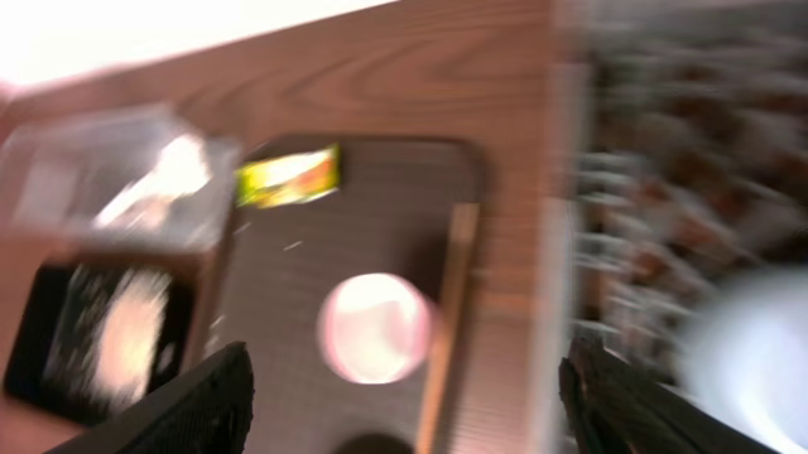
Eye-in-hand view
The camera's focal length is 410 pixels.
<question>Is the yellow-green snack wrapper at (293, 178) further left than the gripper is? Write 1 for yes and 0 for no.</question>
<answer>1</answer>
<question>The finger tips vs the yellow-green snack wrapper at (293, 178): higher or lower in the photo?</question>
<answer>In the photo, the finger tips appear lower than the yellow-green snack wrapper at (293, 178).</answer>
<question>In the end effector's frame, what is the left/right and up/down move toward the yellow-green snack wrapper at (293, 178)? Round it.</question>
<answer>Shift 5in left and 3in down.</answer>
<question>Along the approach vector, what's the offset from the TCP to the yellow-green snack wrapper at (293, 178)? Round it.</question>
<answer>Something like 14in.</answer>
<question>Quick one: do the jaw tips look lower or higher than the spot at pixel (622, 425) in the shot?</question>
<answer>In the shot, the jaw tips appear higher than the spot at pixel (622, 425).</answer>
